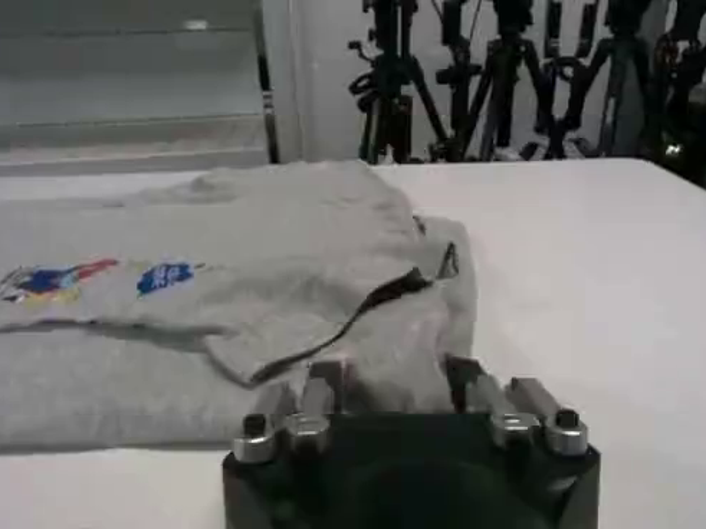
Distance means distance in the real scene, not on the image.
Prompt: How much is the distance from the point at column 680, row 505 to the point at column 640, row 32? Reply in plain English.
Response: approx 117.1 cm

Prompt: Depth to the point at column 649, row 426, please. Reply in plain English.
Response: That's 19.4 cm.

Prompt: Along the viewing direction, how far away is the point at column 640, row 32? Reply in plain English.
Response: The point at column 640, row 32 sits about 101.9 cm away.

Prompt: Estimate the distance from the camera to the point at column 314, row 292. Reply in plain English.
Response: 27.1 cm from the camera.

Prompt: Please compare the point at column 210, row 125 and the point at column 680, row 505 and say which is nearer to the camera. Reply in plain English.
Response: The point at column 680, row 505 is in front.

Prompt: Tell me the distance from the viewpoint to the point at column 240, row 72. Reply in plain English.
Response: The camera is 123.4 cm from the point at column 240, row 72.

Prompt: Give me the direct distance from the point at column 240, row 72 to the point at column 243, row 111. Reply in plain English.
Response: It's about 9.6 cm.

